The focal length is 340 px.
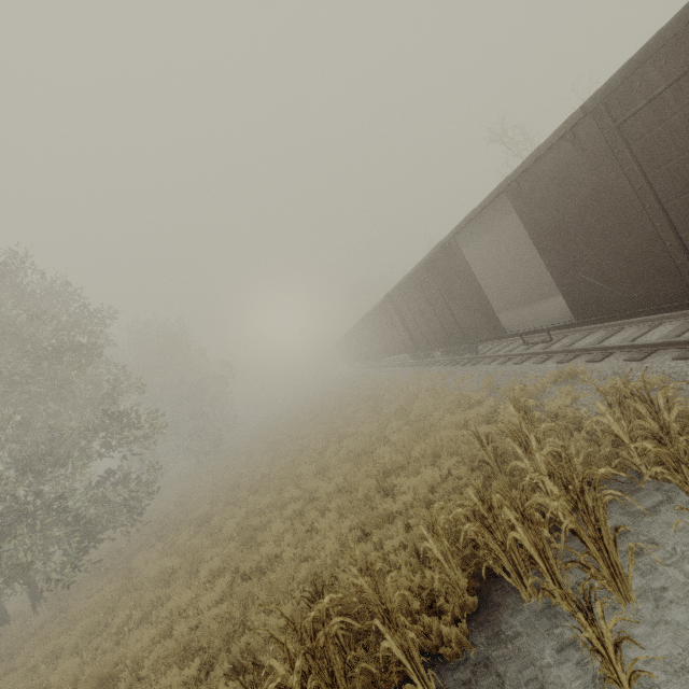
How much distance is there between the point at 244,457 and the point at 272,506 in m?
14.1

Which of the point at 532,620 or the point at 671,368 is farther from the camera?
the point at 671,368

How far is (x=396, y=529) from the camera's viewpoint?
670 cm

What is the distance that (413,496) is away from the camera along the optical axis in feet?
24.9

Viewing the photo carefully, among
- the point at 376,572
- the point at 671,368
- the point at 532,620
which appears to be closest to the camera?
the point at 532,620

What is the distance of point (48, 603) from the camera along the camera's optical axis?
534 inches

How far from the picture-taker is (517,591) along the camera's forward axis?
15.0 feet

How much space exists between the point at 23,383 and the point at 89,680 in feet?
37.0

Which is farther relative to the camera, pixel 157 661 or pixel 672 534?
pixel 157 661

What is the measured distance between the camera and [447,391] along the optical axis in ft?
46.0

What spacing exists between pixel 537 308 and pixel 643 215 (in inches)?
265

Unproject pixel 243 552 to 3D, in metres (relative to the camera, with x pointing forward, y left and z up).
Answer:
(9.09, 2.66, -5.50)

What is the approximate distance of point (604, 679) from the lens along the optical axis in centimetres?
304

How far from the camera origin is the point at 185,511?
18.0 metres

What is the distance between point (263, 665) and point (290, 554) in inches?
82.1

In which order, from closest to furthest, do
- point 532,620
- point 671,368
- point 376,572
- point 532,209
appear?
point 532,620 < point 376,572 < point 671,368 < point 532,209

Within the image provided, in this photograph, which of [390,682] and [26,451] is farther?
[26,451]

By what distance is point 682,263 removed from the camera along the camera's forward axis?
211 inches

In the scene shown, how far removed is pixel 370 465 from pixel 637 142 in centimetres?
867

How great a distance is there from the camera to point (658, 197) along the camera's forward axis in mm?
5195

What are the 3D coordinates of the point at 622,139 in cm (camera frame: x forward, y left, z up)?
(522, -422, 311)

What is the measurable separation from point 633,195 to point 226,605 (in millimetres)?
10576
